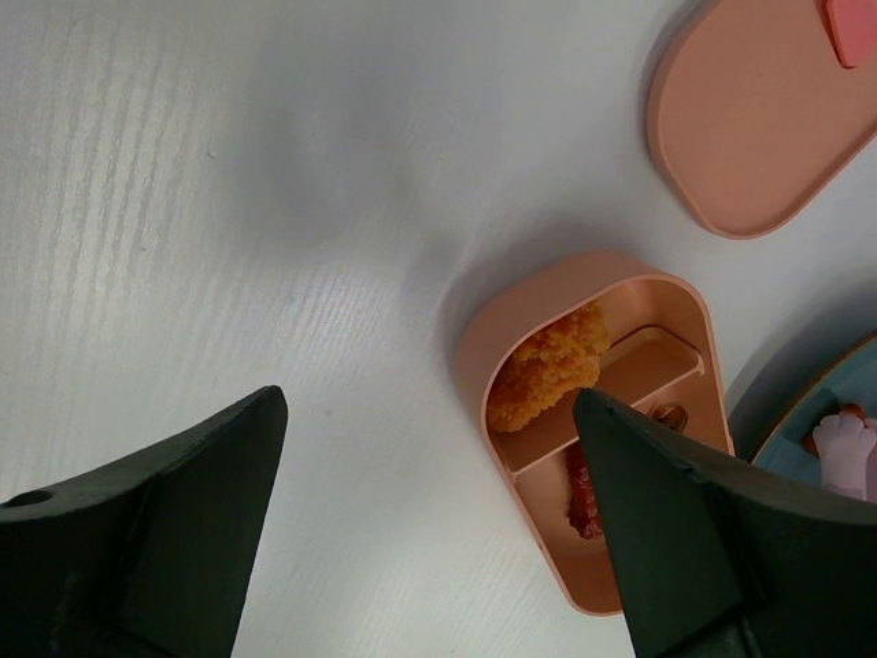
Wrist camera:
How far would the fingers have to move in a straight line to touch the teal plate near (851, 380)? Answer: roughly 11.2in
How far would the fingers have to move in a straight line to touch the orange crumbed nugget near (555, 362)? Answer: roughly 2.7in
